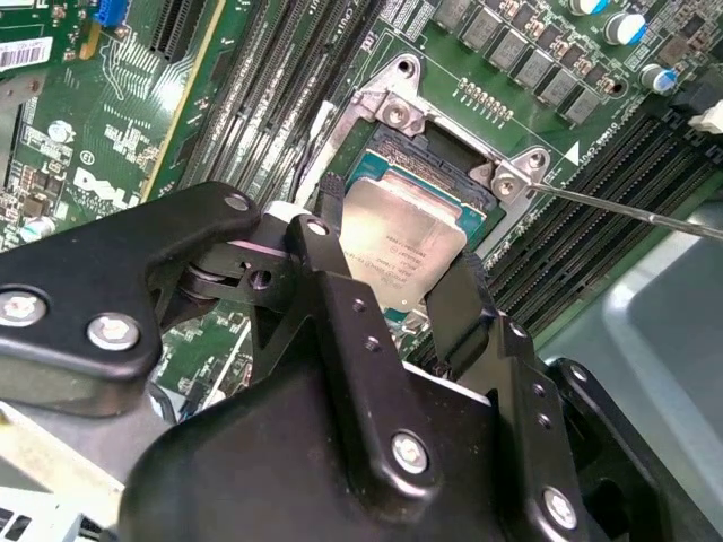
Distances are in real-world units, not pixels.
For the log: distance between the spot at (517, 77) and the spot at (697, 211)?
~91mm
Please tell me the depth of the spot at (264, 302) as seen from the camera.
~107mm
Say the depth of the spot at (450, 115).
~151mm
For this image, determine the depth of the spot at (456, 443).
~77mm
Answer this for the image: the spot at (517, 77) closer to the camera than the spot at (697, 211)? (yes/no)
yes
